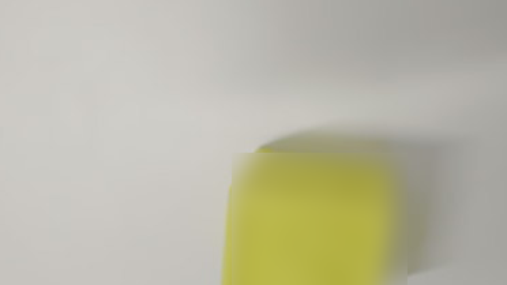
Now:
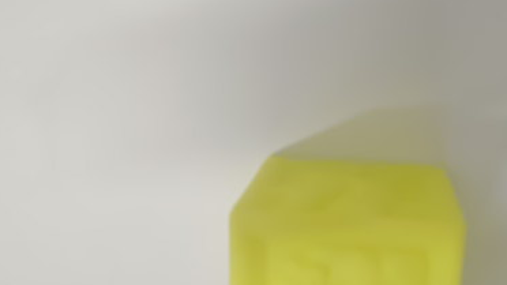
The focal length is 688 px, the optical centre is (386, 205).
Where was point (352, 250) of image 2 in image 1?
[310, 225]
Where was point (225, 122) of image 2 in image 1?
[226, 121]
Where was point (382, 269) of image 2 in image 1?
[330, 240]
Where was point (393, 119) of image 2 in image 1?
[352, 131]
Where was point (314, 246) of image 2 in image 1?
[284, 220]
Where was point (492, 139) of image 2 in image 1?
[425, 152]
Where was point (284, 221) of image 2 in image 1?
[265, 201]
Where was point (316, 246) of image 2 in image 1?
[286, 220]
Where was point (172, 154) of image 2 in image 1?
[184, 142]
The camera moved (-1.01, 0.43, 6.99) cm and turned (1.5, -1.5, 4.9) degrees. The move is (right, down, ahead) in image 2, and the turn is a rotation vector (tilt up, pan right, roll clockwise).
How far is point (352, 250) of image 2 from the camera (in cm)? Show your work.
Match in image 1: (310, 225)
Lens distortion: small
Without the rotation = (310, 225) rotated by (-1.5, 1.5, -4.9) degrees = (331, 249)
Shift in x = 331 - 352 = -21 px
Pixels from centre = 331 - 386 = -55 px
Depth = (focal length * move right - pixels from centre * move ahead) / shift = (688 * (-1.01) - (-55) * 6.99) / (-21) = (-694.88 - (-384.45)) / (-21) = -310.43 / (-21) = 14.8 cm
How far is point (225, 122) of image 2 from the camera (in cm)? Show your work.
Match in image 1: (226, 121)
Lens distortion: small
Without the rotation = (226, 121) rotated by (-1.5, 1.5, -4.9) degrees = (239, 153)
Shift in y = 153 - 122 = 31 px
Pixels from centre = 153 - 205 = -52 px
Depth = (focal length * move down - pixels from centre * move ahead) / shift = (688 * 0.43 - (-52) * 6.99) / 31 = (295.84 - (-363.48)) / 31 = 659.32 / 31 = 21.3 cm
